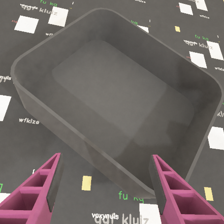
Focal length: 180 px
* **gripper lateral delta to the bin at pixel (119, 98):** right: 0.018 m
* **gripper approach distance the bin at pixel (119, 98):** 0.143 m
